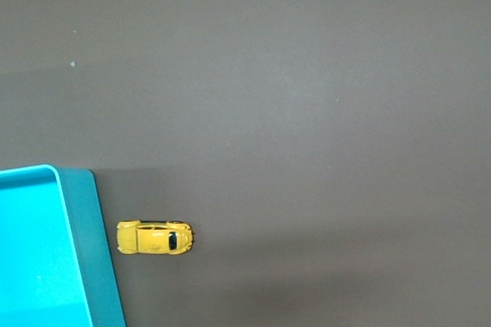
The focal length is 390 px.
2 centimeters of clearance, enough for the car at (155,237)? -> no
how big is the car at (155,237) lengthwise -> roughly 10.6 centimeters
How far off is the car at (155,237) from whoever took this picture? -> roughly 53.7 centimeters
